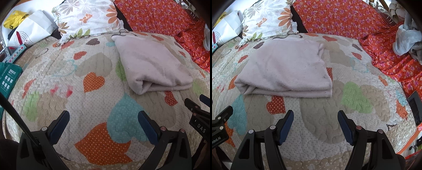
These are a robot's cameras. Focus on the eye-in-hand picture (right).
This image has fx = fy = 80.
How far away from the viewer does point (312,146) sit?
a) 0.069 meters b) 0.106 meters c) 0.163 meters d) 0.249 meters

b

Point (329,71) or point (349,64): which one is farther away from the camera?
a) point (349,64) b) point (329,71)

a

nearer the camera? point (351,114) or point (255,84)
a) point (255,84) b) point (351,114)

a

How long would a straight line from point (312,146) to point (325,143) be (meters)?

0.021 meters

Give me the depth of point (325,143).
a) 0.191 meters b) 0.112 meters

b

For this image, is point (267,74) less than 0.16 meters away from the camera?
a) No b) Yes

b

What distance separates point (349,64) from point (255,84)?
a) 0.042 meters b) 0.080 meters c) 0.152 meters d) 0.291 meters

d

